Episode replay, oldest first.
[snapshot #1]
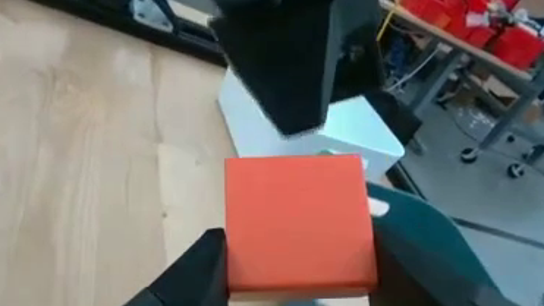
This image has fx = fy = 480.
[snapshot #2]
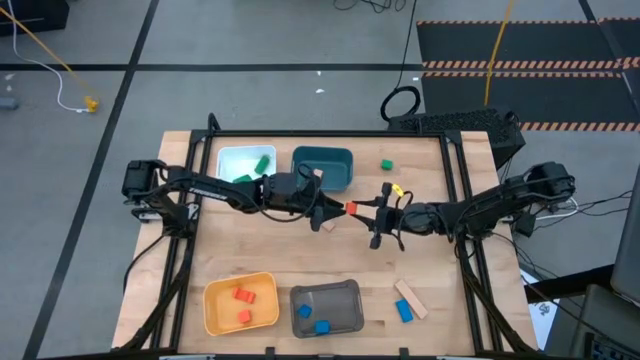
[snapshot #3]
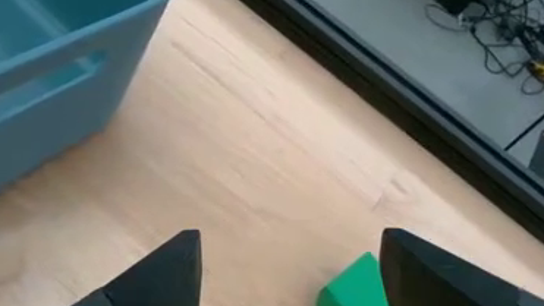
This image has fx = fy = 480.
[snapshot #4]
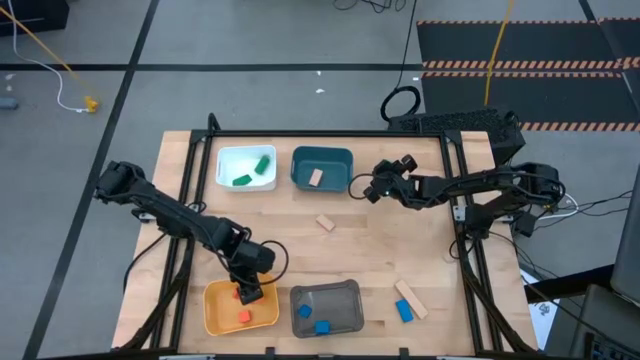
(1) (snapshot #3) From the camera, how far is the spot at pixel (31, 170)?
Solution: Roughly 7.2 inches from the viewpoint.
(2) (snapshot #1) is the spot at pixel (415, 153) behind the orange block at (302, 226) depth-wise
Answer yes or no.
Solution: yes
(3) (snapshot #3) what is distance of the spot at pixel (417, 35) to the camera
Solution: 83.8 inches.
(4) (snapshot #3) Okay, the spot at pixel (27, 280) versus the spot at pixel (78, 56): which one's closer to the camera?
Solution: Pretty sure it's the spot at pixel (78, 56).
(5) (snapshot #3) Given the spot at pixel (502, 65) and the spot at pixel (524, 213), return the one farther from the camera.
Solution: Looks like the spot at pixel (502, 65).
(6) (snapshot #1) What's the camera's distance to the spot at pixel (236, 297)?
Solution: 3.8 inches, roughly.
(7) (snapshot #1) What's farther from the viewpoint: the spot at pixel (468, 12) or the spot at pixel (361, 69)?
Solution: The spot at pixel (468, 12) is further.
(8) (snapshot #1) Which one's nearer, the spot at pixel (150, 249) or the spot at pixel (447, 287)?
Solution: The spot at pixel (447, 287).
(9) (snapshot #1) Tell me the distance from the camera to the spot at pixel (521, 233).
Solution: Somewhere near 120.0 inches.
